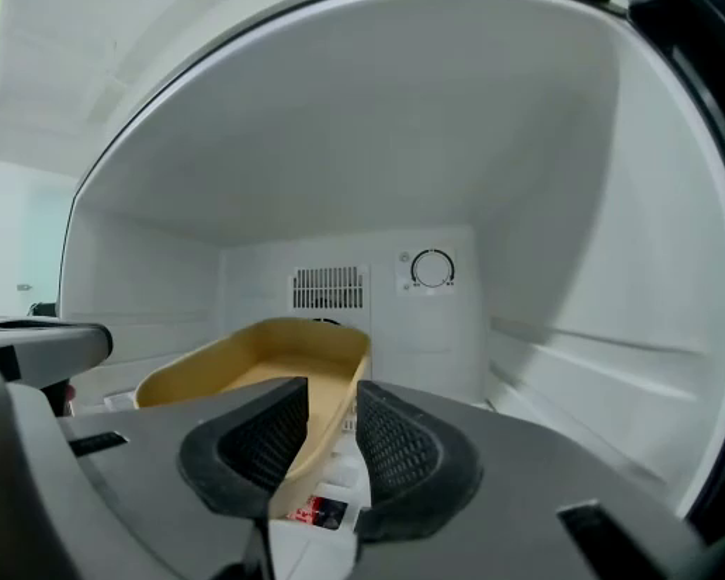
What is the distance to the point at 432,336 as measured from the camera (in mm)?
231

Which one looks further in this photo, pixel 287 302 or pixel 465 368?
pixel 287 302

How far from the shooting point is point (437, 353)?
0.229 meters

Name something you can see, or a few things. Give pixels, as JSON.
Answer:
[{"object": "tan container", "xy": [262, 351]}]

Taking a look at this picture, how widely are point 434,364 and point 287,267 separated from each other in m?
0.212

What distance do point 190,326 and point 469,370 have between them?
1.152 feet

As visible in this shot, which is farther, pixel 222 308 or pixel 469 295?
pixel 222 308

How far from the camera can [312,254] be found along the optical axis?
0.254 metres

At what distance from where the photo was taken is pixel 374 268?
0.798 feet

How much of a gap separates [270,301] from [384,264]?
6.13 inches

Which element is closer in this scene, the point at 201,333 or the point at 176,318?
the point at 176,318

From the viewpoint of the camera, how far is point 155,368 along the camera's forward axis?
174mm

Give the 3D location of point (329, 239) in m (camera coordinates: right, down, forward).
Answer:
(-0.039, -0.061, 0.249)

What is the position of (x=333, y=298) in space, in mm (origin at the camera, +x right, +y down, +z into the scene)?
(-34, 10, 252)

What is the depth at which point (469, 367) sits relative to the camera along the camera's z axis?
21.9 centimetres

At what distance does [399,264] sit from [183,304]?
27.8 cm

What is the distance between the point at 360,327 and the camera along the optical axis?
0.246 metres

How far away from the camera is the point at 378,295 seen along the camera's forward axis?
0.243 metres
